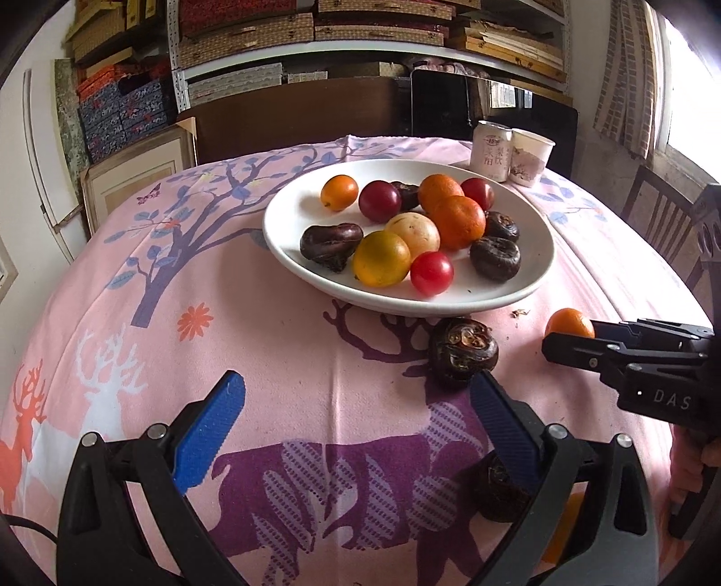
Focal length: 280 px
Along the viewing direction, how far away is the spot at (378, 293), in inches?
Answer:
It's about 7 in away.
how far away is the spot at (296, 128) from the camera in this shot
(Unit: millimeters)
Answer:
Estimated at 922 mm.
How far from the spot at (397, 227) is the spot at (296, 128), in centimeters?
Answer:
Straight line: 99 cm.
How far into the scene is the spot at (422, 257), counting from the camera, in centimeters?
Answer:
Its depth is about 17 cm.
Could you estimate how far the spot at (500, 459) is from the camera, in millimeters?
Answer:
74 mm from the camera.
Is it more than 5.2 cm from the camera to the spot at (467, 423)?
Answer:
Yes.
